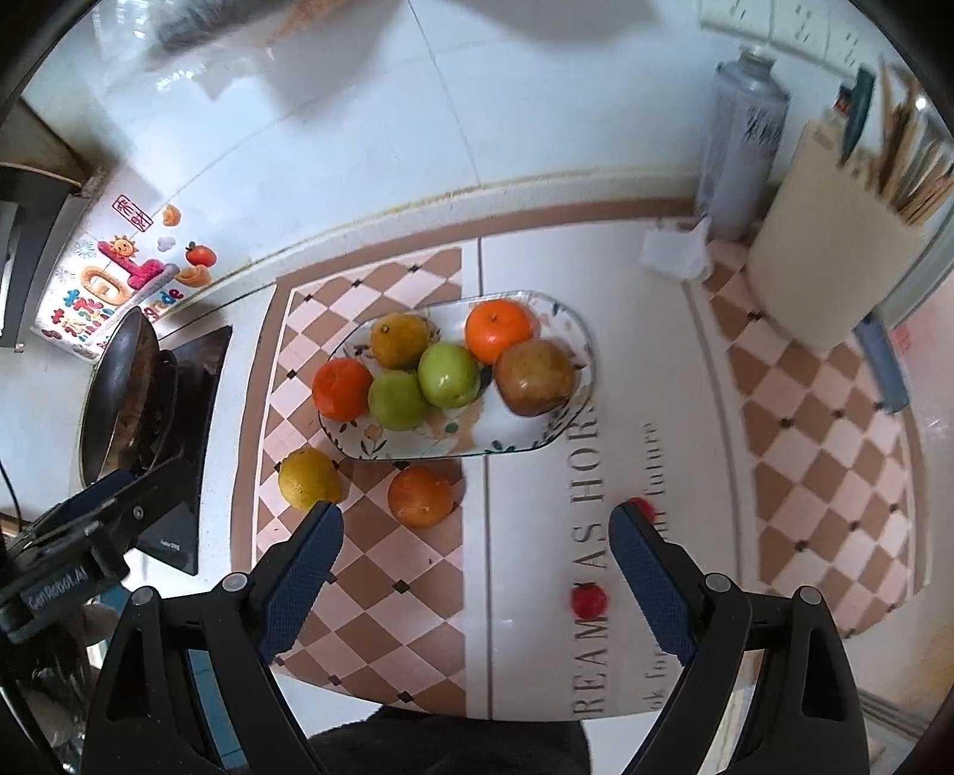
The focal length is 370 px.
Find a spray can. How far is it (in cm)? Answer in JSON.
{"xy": [727, 170], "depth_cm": 24.9}
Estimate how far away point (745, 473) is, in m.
0.258
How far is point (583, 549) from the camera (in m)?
0.279
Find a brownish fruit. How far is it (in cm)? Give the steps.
Pixel: (535, 375)
Edges: (500, 392), (570, 361)
Size in pixels = sqrt((570 - 500)^2 + (392 - 361)^2) = 77 px
True size: about 6.0 cm
Distance = focal length * true size / size in pixels = 370 * 6.0 / 77 = 28.8 cm
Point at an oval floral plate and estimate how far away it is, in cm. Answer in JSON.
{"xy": [485, 426], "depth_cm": 32.6}
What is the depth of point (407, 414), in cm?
31.2
